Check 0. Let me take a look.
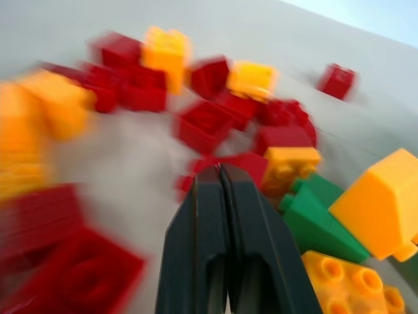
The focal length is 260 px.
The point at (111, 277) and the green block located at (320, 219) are 0.097 m apart.
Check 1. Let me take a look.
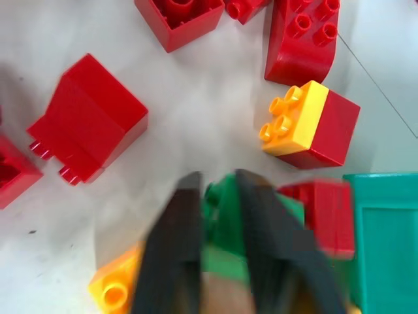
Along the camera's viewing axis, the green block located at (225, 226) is 0.092 m out.
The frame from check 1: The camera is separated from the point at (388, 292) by 0.103 m.
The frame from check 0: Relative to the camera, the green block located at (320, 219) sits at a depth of 0.125 m.
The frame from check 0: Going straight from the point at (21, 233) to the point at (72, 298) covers 0.036 m.
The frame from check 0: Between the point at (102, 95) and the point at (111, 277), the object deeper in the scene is the point at (102, 95).
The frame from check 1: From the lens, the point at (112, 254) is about 0.118 m away.
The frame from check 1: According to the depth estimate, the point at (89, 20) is 0.128 m from the camera.
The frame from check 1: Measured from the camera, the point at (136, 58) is 0.131 m away.
